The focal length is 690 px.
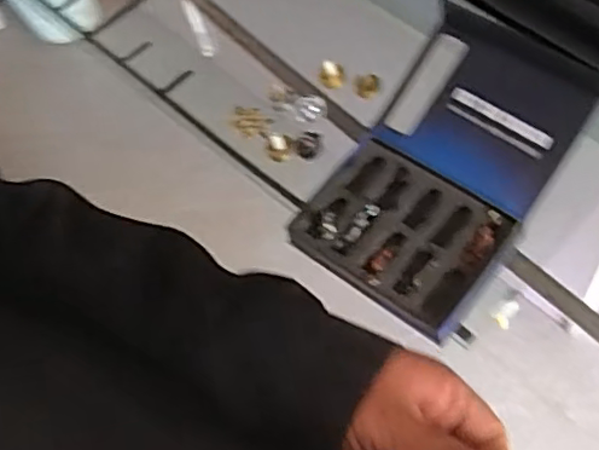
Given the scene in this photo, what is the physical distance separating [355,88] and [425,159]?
0.180m

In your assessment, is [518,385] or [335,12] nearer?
[335,12]

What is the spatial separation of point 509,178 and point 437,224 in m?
0.106

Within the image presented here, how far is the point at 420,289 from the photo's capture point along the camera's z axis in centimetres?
80.5

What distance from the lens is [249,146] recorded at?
3.285 feet

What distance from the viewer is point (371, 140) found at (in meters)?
0.919

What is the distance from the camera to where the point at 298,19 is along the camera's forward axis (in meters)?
1.315

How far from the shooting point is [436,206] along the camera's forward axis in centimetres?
86.4

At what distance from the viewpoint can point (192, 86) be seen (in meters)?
1.508

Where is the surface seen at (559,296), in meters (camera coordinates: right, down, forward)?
(0.315, 0.087, 0.798)

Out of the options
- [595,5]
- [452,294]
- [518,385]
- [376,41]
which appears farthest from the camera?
[518,385]

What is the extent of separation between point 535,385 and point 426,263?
0.804 m

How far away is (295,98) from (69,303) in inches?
27.38

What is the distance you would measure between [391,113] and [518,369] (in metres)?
0.822

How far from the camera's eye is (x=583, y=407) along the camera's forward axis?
4.674ft

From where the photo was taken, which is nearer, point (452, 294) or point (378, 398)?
point (378, 398)

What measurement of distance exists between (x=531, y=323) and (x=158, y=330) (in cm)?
127.9

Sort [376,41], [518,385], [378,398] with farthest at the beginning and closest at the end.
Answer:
[518,385] → [376,41] → [378,398]

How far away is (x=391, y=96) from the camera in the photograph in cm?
93.5

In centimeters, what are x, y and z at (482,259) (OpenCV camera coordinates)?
(22.6, 4.2, 82.5)

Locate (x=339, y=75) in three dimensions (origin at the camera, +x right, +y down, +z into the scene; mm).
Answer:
(61, -216, 1003)

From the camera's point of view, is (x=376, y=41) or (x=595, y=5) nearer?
(x=595, y=5)

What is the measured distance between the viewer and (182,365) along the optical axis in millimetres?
360
